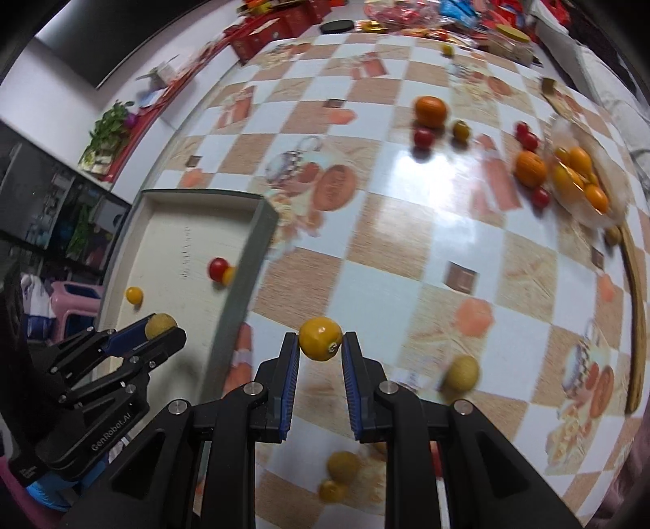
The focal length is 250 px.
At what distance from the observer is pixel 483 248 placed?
0.169m

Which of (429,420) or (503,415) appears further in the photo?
(503,415)

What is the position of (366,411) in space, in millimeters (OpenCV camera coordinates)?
(15, 42, 70)

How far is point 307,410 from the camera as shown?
6.94 inches

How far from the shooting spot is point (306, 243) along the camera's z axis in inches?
8.36

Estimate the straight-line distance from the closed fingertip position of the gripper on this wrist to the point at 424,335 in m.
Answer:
0.085

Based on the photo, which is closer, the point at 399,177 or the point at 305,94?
the point at 399,177

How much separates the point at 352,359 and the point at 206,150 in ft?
1.091

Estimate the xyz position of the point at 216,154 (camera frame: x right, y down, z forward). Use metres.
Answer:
(-0.136, -0.163, 0.282)

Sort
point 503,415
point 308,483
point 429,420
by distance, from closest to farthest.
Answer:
point 429,420
point 503,415
point 308,483

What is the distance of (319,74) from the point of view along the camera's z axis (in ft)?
0.924

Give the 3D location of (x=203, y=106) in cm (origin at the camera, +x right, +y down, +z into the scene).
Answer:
(-81.3, -121.2, 132.3)

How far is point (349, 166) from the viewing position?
221 millimetres

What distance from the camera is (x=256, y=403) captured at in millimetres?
72

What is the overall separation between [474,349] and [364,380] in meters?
0.123

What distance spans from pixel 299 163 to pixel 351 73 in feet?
0.614

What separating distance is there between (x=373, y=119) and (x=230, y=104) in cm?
23.6

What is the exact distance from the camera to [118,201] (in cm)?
106.5

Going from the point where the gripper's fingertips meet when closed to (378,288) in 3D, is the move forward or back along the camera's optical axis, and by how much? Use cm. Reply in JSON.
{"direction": "forward", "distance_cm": 5.7}

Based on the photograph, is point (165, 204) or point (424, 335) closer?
point (424, 335)

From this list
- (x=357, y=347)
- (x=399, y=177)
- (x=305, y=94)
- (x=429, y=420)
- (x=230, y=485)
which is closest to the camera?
(x=230, y=485)

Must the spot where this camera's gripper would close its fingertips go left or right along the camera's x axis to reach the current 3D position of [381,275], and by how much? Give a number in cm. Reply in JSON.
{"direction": "right", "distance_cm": 4.7}

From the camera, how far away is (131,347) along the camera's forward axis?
152 mm

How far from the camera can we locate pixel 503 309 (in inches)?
6.03

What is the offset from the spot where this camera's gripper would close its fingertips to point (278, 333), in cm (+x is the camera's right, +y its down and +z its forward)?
(-3.4, 0.8, 7.0)

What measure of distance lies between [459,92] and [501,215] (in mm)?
182

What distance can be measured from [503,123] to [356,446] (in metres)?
0.356
